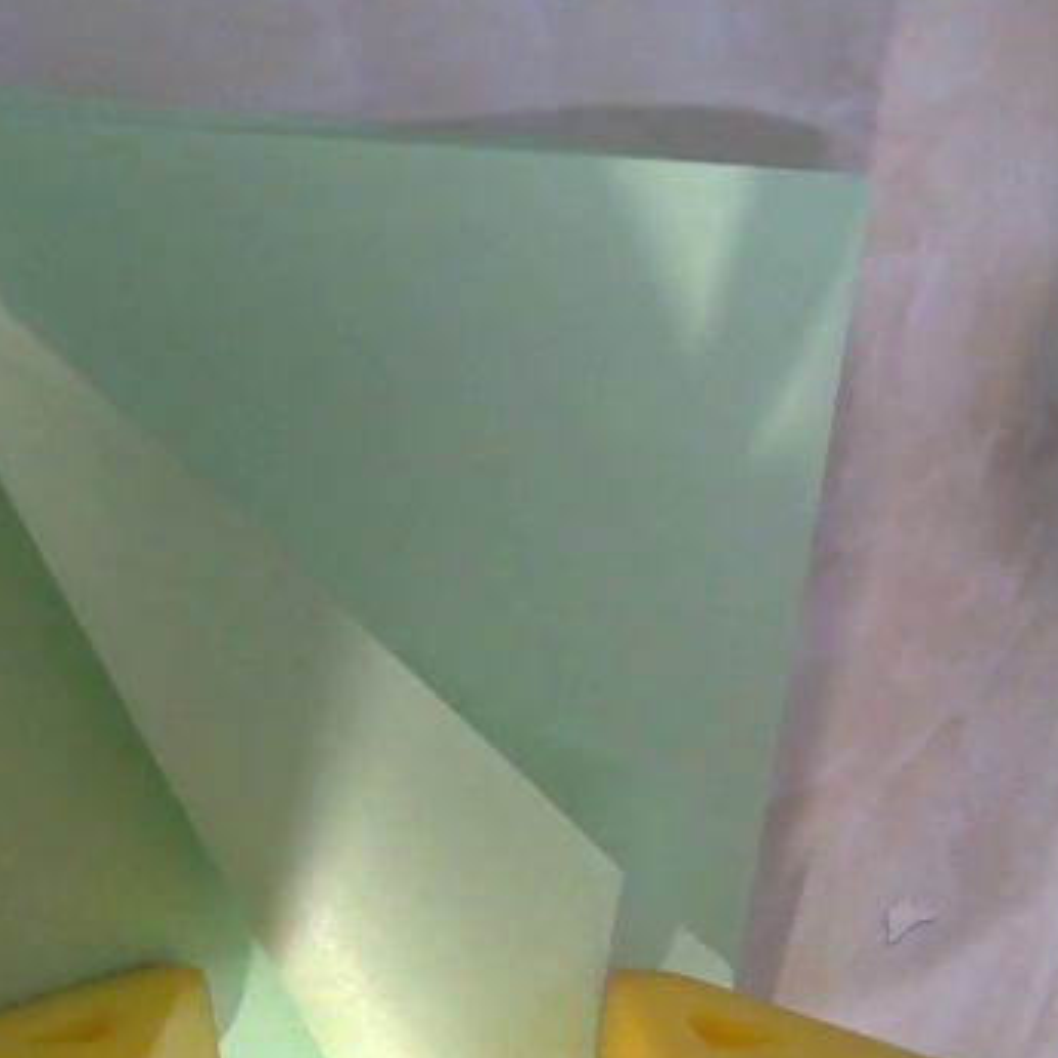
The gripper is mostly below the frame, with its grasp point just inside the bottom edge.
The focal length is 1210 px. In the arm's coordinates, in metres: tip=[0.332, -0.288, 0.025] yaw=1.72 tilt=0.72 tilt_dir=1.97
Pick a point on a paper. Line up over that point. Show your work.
Paper: at (372, 467)
Spot straight below the gripper: (369, 1003)
Offset right in the picture ~ 0.004 m
Offset up in the picture ~ 0.042 m
Picture right, in the arm's axes = (cos(yaw), sin(yaw)) = (cos(1.72), sin(1.72)) = (-0.149, 0.989)
Picture up, in the arm's axes = (-sin(yaw), cos(yaw)) = (-0.989, -0.149)
Move = offset right * picture right + offset up * picture up = 0.004 * (-0.149, 0.989) + 0.042 * (-0.989, -0.149) = (-0.042, -0.002) m
Target = tip + move = (0.332, -0.288) + (-0.042, -0.002) = (0.290, -0.290) m
Length of the move = sqrt((-0.042)**2 + (-0.002)**2) = 0.042 m
Lined up to begin with (within 0.02 m)? 0.042 >= 0.02, so no
